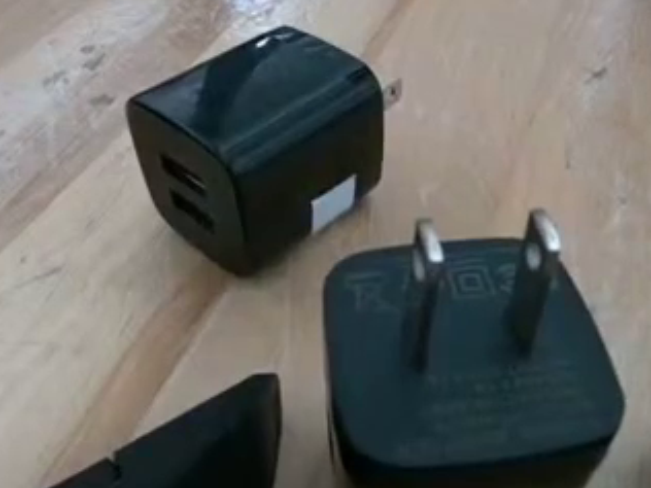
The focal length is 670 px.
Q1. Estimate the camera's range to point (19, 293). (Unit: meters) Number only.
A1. 0.134

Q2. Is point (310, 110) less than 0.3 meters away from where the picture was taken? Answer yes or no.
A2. yes

